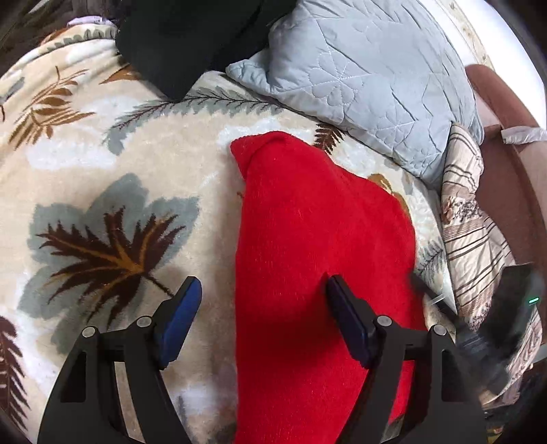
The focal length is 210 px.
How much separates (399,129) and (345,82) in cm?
13.5

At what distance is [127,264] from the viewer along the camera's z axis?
11.9cm

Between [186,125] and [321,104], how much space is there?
0.579ft

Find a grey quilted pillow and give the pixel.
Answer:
(358, 68)

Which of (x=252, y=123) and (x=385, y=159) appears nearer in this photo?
(x=252, y=123)

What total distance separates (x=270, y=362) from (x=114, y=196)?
15.6cm

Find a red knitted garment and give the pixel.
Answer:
(318, 222)

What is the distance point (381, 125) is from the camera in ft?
0.877

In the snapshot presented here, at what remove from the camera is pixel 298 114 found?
0.869 feet

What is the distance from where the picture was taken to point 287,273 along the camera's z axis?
4.34 inches

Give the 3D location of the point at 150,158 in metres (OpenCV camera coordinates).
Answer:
(-0.097, -0.056, 0.156)

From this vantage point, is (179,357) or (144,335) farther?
(179,357)

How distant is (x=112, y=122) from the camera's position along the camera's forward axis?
153 mm

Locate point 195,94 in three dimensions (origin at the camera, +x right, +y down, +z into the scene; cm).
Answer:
(-8.2, -15.5, 20.8)

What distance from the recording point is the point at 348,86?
0.221 meters

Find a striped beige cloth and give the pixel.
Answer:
(471, 222)

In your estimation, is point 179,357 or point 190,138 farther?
point 190,138

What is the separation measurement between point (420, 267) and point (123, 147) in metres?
0.399

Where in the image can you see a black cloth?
(188, 41)

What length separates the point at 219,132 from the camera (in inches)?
7.73

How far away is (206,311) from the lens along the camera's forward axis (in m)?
0.130
